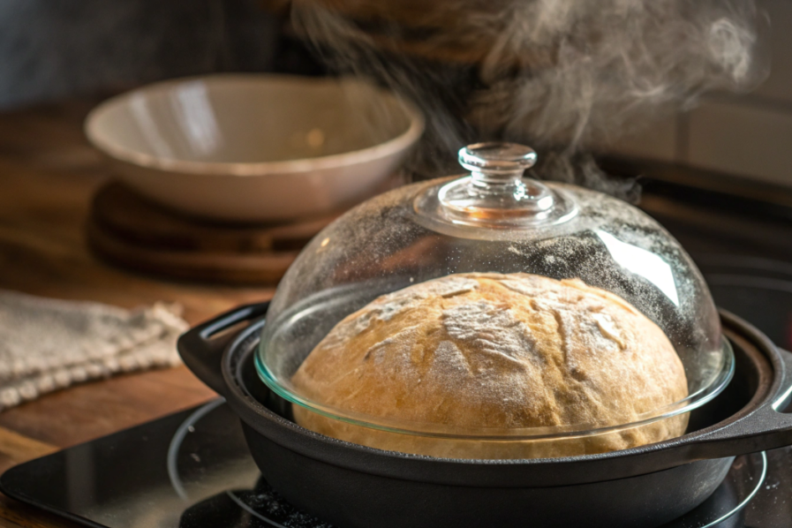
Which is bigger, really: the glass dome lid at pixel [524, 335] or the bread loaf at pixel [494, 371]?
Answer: The glass dome lid.
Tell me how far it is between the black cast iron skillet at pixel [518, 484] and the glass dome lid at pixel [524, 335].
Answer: ~3.4 inches.
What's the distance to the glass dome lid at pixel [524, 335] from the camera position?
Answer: ~29.7 inches.
